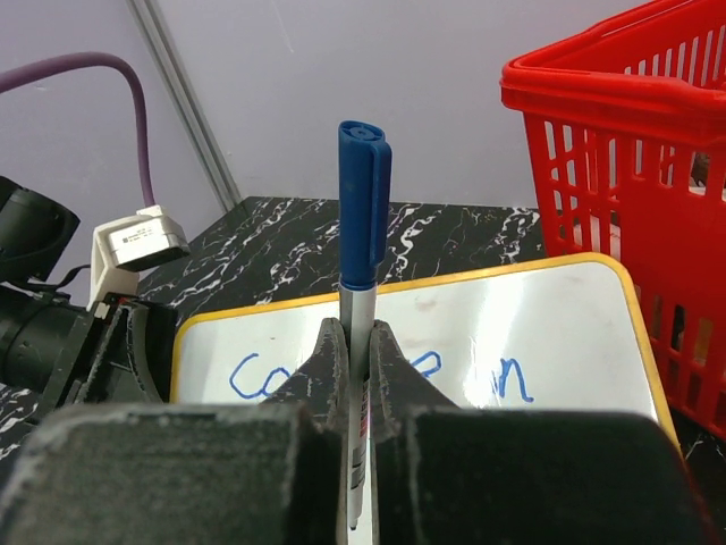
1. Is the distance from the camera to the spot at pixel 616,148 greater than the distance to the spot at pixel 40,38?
no
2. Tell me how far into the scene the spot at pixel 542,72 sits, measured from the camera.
10.0 inches
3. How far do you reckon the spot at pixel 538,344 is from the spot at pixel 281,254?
18.1 inches
